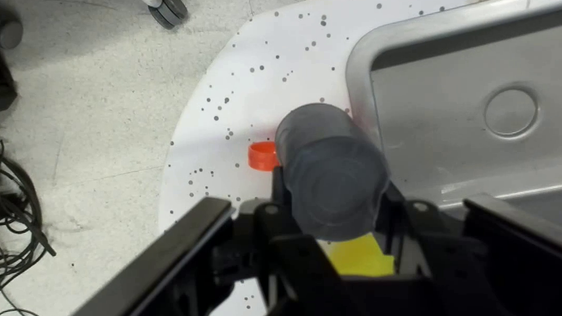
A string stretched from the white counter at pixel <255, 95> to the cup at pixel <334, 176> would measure 4.7 in.
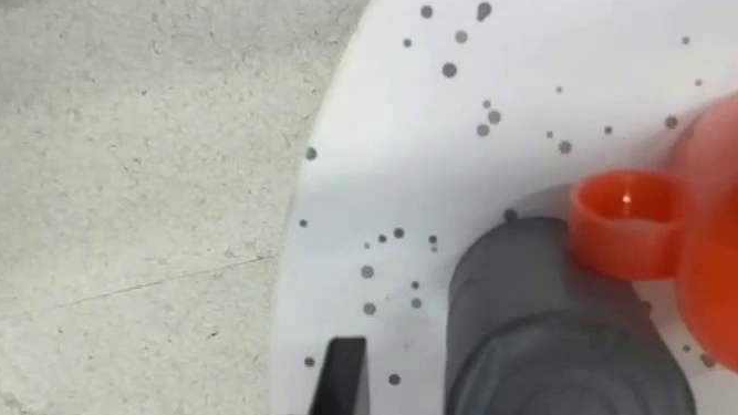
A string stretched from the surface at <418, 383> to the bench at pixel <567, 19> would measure 3.7 in.
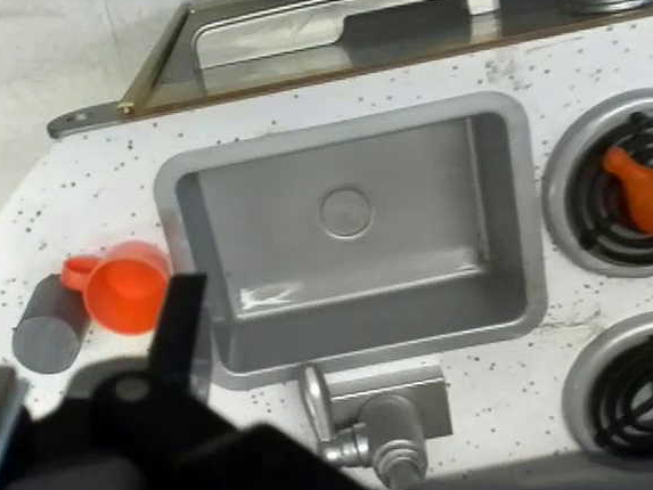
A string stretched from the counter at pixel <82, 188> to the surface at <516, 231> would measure 11.6 in.
